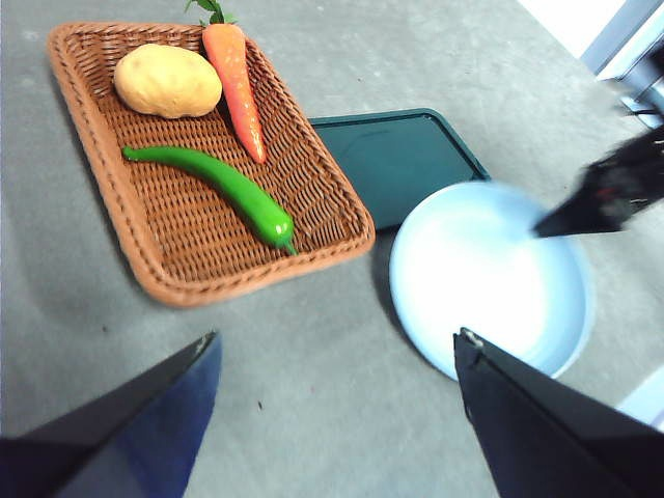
- What's the planar correction from the current tool axis to the carrot @ (237, 76)? Tell me briefly.
- Jog 0.099 m left and 0.069 m up.
- Move the jaws to point at the potato @ (167, 82): how far each way? Tell me briefly.
- Roughly 0.151 m left and 0.064 m up.
- Between the basket @ (115, 222) and the pepper @ (219, 186), which sits closer to the tool tip? Tell me briefly.
- It's the basket.
- How far forward along the gripper's axis does the potato @ (167, 82) sit relative to the gripper's fingertips? Tell me briefly.
- That'd be 0.325 m.
- what depth is the carrot @ (237, 76) at
Tell me briefly.
- Looks like 0.454 m.
